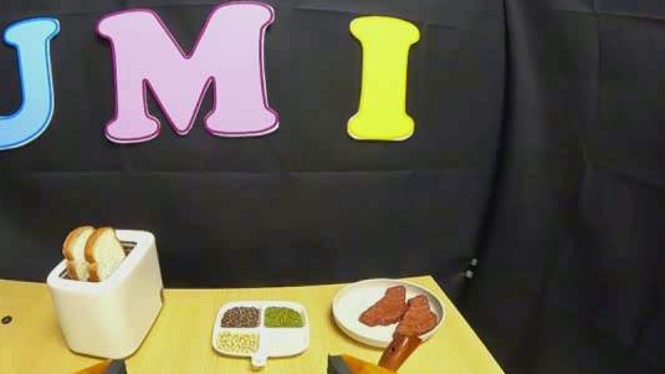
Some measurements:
A string stretched from the point at 247,180 to the wooden spoon at pixel 388,352 would measure 546 millimeters.
As the crow flies, the point at 513,49 to the point at 142,57 is 890 millimeters.
Looking at the point at 269,118 and the wooden spoon at pixel 388,352, the one further back is the point at 269,118.
